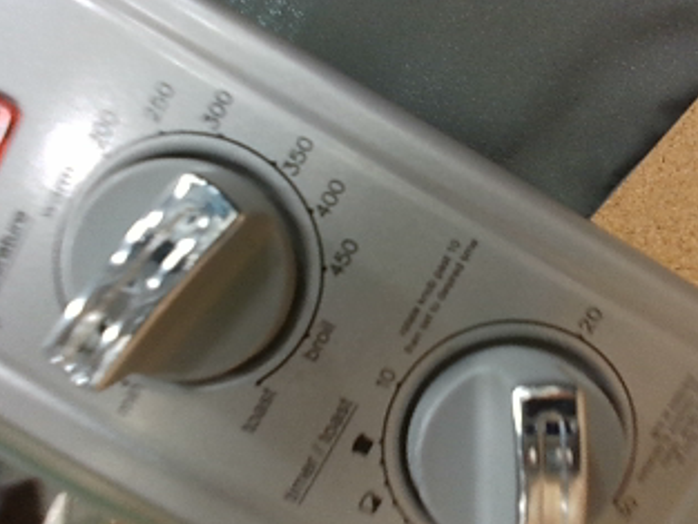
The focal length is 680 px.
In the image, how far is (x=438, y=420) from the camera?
0.363 feet

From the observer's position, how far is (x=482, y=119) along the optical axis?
363 millimetres

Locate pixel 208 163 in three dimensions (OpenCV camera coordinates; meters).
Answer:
(-0.022, -0.015, 0.105)

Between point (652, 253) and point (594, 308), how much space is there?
0.211 m

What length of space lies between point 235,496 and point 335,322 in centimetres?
3.5

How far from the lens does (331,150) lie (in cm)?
10.6

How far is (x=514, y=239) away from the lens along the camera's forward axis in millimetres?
110

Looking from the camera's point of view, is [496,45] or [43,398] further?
[496,45]

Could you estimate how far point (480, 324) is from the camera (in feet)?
0.367

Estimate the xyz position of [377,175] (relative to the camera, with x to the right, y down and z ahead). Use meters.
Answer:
(0.005, -0.014, 0.107)

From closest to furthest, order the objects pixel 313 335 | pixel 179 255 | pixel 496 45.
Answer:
pixel 179 255, pixel 313 335, pixel 496 45

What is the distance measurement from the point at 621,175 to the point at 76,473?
32.4cm

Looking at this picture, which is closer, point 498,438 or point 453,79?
point 498,438

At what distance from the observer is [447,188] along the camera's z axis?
4.25 inches

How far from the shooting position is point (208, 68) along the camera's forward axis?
10.6 cm

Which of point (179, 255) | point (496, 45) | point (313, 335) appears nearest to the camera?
point (179, 255)

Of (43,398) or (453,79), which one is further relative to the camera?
(453,79)

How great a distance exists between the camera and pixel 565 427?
3.89 inches

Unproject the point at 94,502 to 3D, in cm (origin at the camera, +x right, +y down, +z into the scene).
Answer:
(-4.4, 4.2, 12.0)

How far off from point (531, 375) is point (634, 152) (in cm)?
29.5

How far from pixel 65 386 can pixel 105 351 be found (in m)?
0.028

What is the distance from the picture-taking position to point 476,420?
0.109 meters

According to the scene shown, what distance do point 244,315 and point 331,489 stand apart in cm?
3.5
